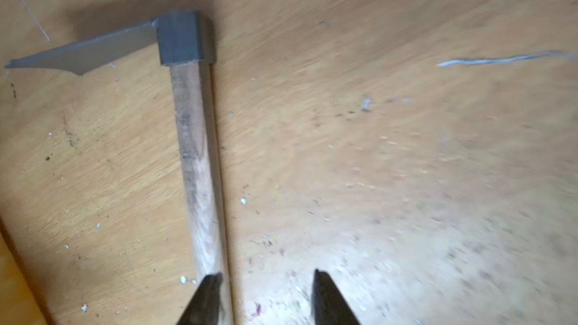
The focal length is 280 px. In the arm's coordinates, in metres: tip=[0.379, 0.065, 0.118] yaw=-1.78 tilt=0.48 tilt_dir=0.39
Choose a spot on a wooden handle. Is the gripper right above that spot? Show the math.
Wooden handle: pixel (191, 79)
Going straight down, the gripper lands at: (303, 195)
Gap right in the picture ≈ -0.071 m
Gap up in the picture ≈ 0.075 m
Picture right, in the arm's axes = (cos(yaw), sin(yaw)) = (cos(-1.78), sin(-1.78)) = (-0.208, -0.978)
Picture up, in the arm's axes = (-sin(yaw), cos(yaw)) = (0.978, -0.208)
Move = gap right * picture right + gap up * picture up = -0.071 * (-0.208, -0.978) + 0.075 * (0.978, -0.208) = (0.088, 0.054) m
New position = tip + move = (0.379, 0.065) + (0.088, 0.054) = (0.467, 0.119) m
Length of the move = sqrt(0.088^2 + 0.054^2) = 0.103 m
Lined up (within 0.02 m)? 0.103 >= 0.02, so no
